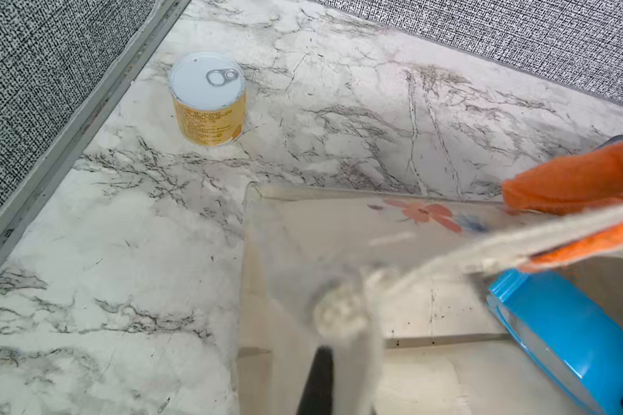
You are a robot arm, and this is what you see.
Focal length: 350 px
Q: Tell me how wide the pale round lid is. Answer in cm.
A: 7.4 centimetres.
